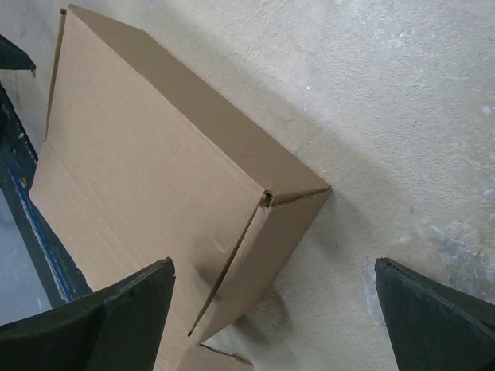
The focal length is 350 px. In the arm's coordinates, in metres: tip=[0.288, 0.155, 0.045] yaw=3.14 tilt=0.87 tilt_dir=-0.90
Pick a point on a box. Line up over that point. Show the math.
Box: at (166, 181)
Where the gripper would land: (317, 237)
Error right in the image ≈ -0.054 m
Error up in the image ≈ 0.030 m
Image right, in the arm's axes = (cos(yaw), sin(yaw)) = (cos(3.14), sin(3.14)) = (-1.000, 0.002)
Image up, in the arm's axes = (-sin(yaw), cos(yaw)) = (-0.002, -1.000)
Move = error right × image right + error up × image up = -0.054 × (-1.000, 0.002) + 0.030 × (-0.002, -1.000) = (0.054, -0.030) m
Goal = tip + move = (0.288, 0.155) + (0.054, -0.030) = (0.342, 0.125) m
Distance to move = √(0.054² + (-0.030)²) = 0.062 m
Lined up to begin with (within 0.02 m)? 0.062 ≥ 0.02, so no
